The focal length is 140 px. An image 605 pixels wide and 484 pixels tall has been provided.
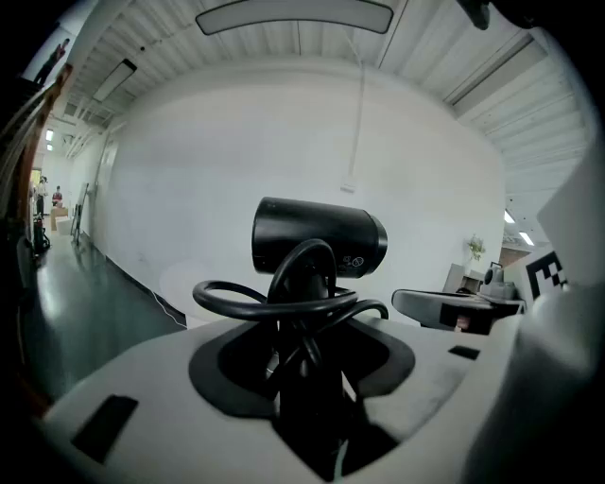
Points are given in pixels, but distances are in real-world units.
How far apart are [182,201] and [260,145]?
0.695 metres

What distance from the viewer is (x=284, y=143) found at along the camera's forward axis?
79.1cm

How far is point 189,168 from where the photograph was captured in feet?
2.692

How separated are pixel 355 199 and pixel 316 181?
26.7 centimetres

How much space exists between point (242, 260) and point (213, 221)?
1.091 feet

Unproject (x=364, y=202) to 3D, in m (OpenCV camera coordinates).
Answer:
(0.380, -0.241, 0.823)

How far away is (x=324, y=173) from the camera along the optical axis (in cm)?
80.9

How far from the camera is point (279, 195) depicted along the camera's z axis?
2.730ft

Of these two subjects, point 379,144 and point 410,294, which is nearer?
point 410,294

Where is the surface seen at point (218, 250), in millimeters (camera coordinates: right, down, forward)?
(-566, 56, 883)

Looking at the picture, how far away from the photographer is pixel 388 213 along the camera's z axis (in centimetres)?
82.6

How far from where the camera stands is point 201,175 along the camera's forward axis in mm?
826

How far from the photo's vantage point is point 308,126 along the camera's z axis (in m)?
0.772

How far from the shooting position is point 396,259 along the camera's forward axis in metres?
0.859

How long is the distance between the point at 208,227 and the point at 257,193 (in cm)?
41.7

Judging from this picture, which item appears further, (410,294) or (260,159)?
(260,159)

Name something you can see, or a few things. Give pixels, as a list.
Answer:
- hair dryer (318,235)
